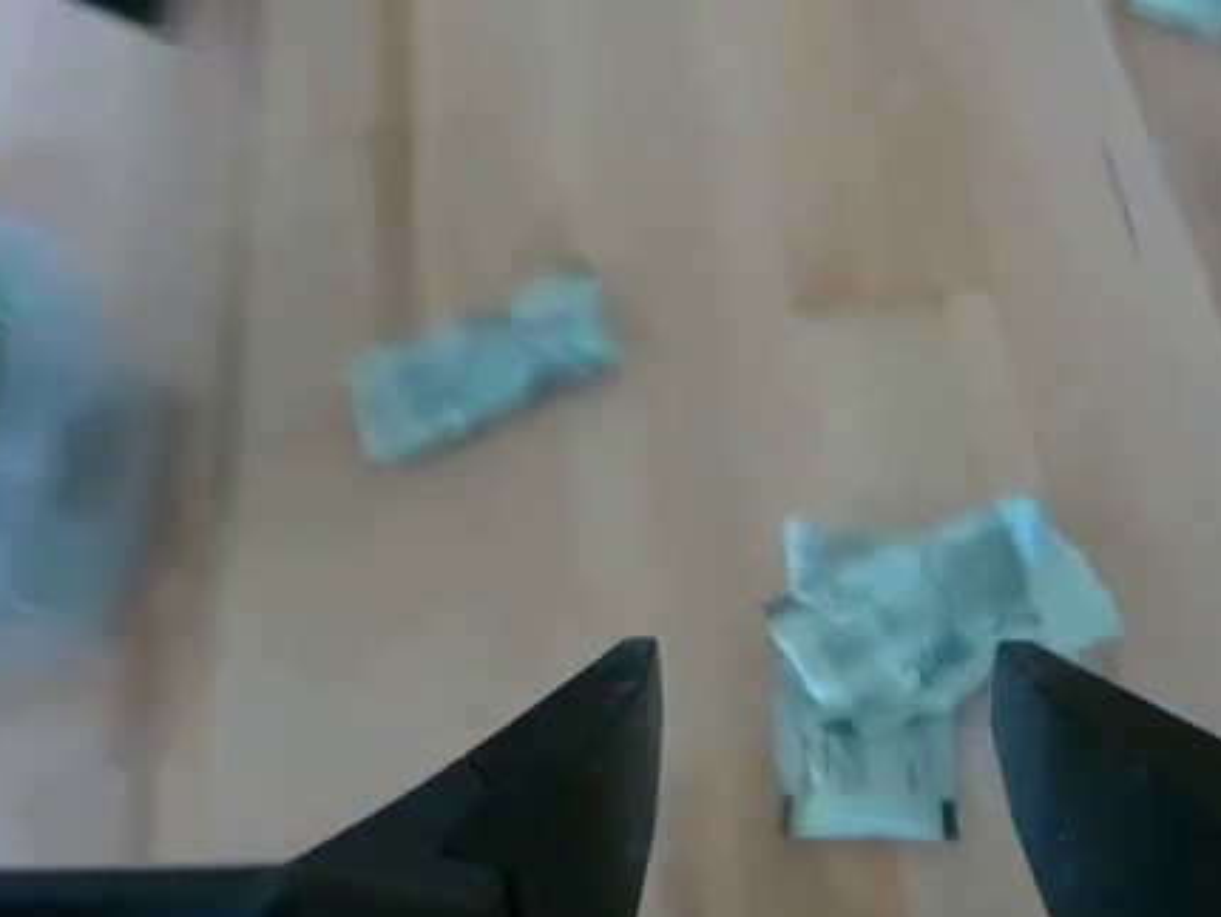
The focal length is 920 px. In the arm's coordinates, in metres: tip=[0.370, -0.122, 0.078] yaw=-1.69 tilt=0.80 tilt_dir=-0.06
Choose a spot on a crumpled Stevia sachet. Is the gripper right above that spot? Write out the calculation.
Crumpled Stevia sachet: at (924, 640)
Going straight down, the gripper lands at: (823, 772)
Gap right in the picture ≈ 0.018 m
Gap up in the picture ≈ 0.022 m
Picture right, in the arm's axes = (cos(yaw), sin(yaw)) = (cos(-1.69), sin(-1.69)) = (-0.119, -0.993)
Picture up, in the arm's axes = (-sin(yaw), cos(yaw)) = (0.993, -0.119)
Move = gap right × picture right + gap up × picture up = 0.018 × (-0.119, -0.993) + 0.022 × (0.993, -0.119) = (0.020, -0.020) m
New position = tip + move = (0.370, -0.122) + (0.020, -0.020) = (0.390, -0.142) m
Distance to move = √(0.020² + (-0.020)²) = 0.028 m
Lined up (within 0.02 m)? 0.028 ≥ 0.02, so no
